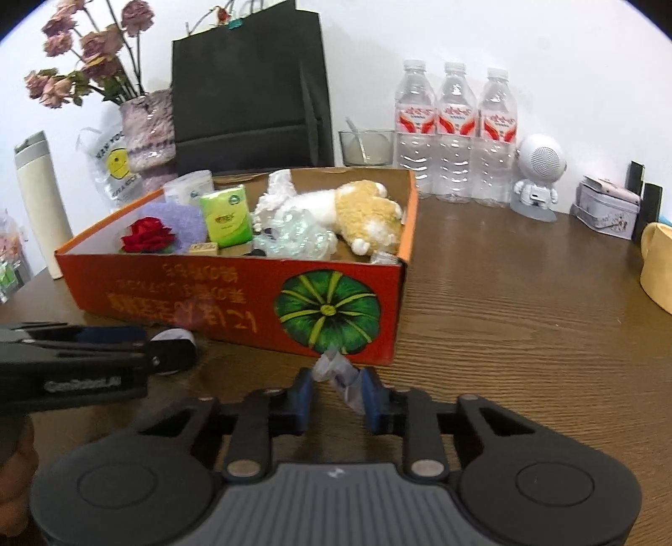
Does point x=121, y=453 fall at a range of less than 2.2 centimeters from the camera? no
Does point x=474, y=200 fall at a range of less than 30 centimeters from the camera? no
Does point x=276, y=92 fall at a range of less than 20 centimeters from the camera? no
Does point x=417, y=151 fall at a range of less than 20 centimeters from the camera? no
